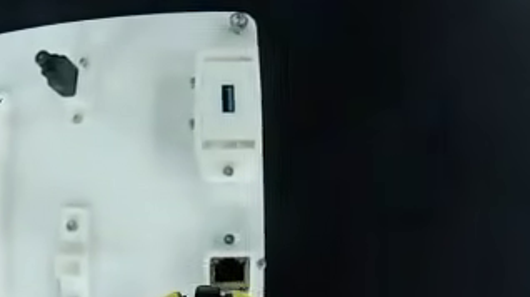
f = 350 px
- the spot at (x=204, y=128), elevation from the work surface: 25mm
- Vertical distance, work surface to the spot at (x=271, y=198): 0mm
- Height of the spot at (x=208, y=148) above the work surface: 25mm
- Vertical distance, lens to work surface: 174mm
